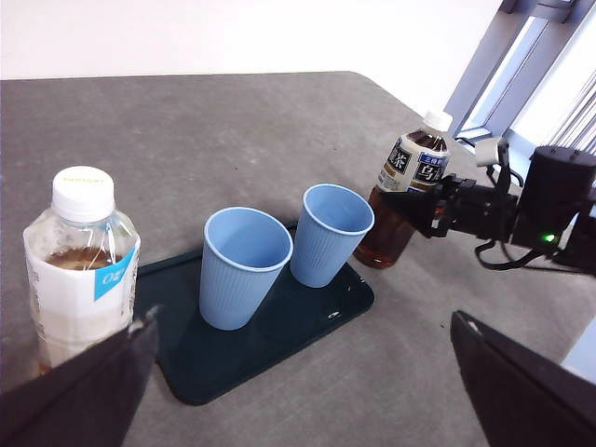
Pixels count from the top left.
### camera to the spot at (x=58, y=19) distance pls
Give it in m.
The depth is 0.624 meters.

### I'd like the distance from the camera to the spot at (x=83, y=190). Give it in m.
0.227 meters, roughly.

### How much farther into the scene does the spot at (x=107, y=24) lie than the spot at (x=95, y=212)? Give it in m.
My estimate is 0.444 meters.

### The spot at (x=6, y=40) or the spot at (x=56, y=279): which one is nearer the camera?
The spot at (x=56, y=279) is closer to the camera.

